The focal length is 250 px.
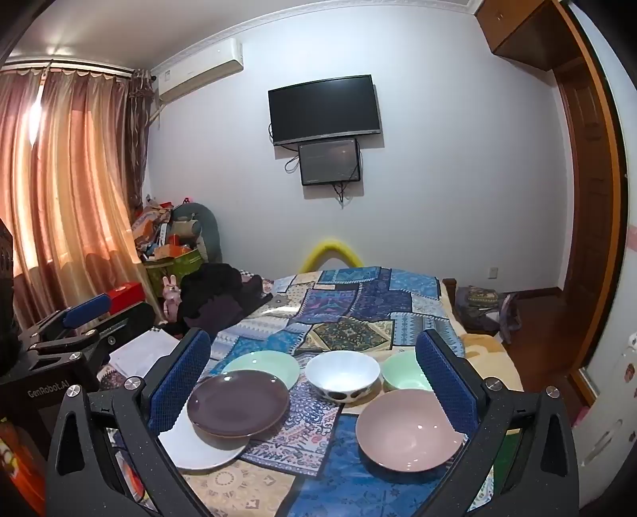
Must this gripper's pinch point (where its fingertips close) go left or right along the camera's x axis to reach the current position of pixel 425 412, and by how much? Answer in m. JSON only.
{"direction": "right", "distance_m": 0.180}

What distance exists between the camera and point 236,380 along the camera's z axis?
1.504 ft

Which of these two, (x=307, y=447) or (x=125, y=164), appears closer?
(x=307, y=447)

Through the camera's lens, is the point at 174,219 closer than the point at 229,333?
No

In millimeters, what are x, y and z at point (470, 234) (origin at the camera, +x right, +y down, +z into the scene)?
(1144, -219, 1500)

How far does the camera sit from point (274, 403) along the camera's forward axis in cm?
39.1

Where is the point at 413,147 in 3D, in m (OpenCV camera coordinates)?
(0.676, -0.781, 1.416)

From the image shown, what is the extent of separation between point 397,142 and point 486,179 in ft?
2.315

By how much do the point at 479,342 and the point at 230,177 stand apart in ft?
6.134

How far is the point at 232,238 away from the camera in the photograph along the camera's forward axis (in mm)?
1912

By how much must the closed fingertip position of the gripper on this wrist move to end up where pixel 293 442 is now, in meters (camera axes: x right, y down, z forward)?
(-0.031, 0.247, 0.189)

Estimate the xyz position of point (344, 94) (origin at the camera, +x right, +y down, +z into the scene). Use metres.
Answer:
(0.218, -1.122, 1.330)

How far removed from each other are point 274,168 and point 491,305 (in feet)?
5.770

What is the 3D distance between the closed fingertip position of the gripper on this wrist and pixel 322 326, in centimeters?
58.4

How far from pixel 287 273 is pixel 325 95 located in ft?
4.398

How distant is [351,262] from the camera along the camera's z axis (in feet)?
5.733

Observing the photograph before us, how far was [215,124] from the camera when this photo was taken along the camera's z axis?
64.89 inches

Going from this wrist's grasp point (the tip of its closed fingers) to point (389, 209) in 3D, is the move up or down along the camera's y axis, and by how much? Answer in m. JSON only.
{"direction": "up", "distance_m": 0.411}

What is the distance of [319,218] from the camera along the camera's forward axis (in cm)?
171.6

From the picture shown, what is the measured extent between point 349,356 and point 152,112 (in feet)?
8.691

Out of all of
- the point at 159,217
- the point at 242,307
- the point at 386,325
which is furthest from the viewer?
the point at 159,217

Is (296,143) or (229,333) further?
(296,143)

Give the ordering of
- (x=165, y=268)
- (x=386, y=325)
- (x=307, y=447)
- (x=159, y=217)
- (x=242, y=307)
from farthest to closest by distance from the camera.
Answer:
(x=159, y=217)
(x=165, y=268)
(x=242, y=307)
(x=386, y=325)
(x=307, y=447)

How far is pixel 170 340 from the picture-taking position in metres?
0.823

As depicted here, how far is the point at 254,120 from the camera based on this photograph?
62.20 inches

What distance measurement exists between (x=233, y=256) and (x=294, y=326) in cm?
137.9

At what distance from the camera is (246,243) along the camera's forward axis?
189.9cm
